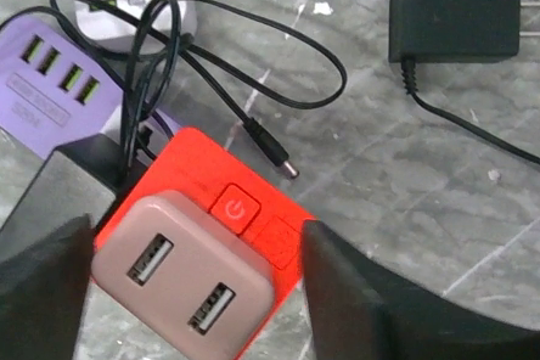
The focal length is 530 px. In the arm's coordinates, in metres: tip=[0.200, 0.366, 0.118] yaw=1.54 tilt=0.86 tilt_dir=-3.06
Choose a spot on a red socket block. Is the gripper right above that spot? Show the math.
Red socket block: pixel (280, 242)
Where the gripper would land: (198, 230)
Offset right in the picture ≈ 0.023 m
Offset up in the picture ≈ -0.006 m
Picture right, in the arm's axes = (cos(yaw), sin(yaw)) = (cos(1.54), sin(1.54)) = (0.031, 1.000)
Picture up, in the arm's axes = (-sin(yaw), cos(yaw)) = (-1.000, 0.031)
Move = offset right × picture right + offset up × picture up = 0.023 × (0.031, 1.000) + (-0.006) × (-1.000, 0.031) = (0.007, 0.023) m
Target = tip + move = (0.200, 0.366) + (0.007, 0.023) = (0.207, 0.389) m
Length of the move = √(0.007² + 0.023²) = 0.024 m
Lined up (within 0.02 m)? 0.024 ≥ 0.02, so no
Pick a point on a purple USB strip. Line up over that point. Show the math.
Purple USB strip: pixel (40, 88)
Where the gripper would land: (198, 230)
Offset right in the picture ≈ -0.083 m
Offset up in the picture ≈ 0.050 m
Picture right, in the arm's axes = (cos(yaw), sin(yaw)) = (cos(1.54), sin(1.54)) = (0.031, 1.000)
Picture up, in the arm's axes = (-sin(yaw), cos(yaw)) = (-1.000, 0.031)
Move = offset right × picture right + offset up × picture up = -0.083 × (0.031, 1.000) + 0.050 × (-1.000, 0.031) = (-0.053, -0.081) m
Target = tip + move = (0.200, 0.366) + (-0.053, -0.081) = (0.147, 0.285) m
Length of the move = √((-0.053)² + (-0.081)²) = 0.097 m
Lined up to begin with (within 0.02 m)? 0.097 ≥ 0.02, so no
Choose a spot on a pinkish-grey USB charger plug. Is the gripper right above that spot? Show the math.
Pinkish-grey USB charger plug: pixel (184, 280)
Where the gripper would land: (198, 230)
Offset right in the picture ≈ 0.002 m
Offset up in the picture ≈ -0.008 m
Picture right, in the arm's axes = (cos(yaw), sin(yaw)) = (cos(1.54), sin(1.54)) = (0.031, 1.000)
Picture up, in the arm's axes = (-sin(yaw), cos(yaw)) = (-1.000, 0.031)
Move = offset right × picture right + offset up × picture up = 0.002 × (0.031, 1.000) + (-0.008) × (-1.000, 0.031) = (0.008, 0.002) m
Target = tip + move = (0.200, 0.366) + (0.008, 0.002) = (0.208, 0.368) m
Length of the move = √(0.008² + 0.002²) = 0.008 m
Lined up (within 0.02 m)? 0.008 < 0.02, so yes
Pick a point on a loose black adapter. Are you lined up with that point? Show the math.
Loose black adapter: pixel (454, 18)
Where the gripper would land: (198, 230)
Offset right in the picture ≈ 0.094 m
Offset up in the picture ≈ 0.078 m
Picture right, in the arm's axes = (cos(yaw), sin(yaw)) = (cos(1.54), sin(1.54)) = (0.031, 1.000)
Picture up, in the arm's axes = (-sin(yaw), cos(yaw)) = (-1.000, 0.031)
Move = offset right × picture right + offset up × picture up = 0.094 × (0.031, 1.000) + 0.078 × (-1.000, 0.031) = (-0.075, 0.096) m
Target = tip + move = (0.200, 0.366) + (-0.075, 0.096) = (0.125, 0.462) m
Length of the move = √((-0.075)² + 0.096²) = 0.122 m
Lined up (within 0.02 m)? 0.122 ≥ 0.02, so no
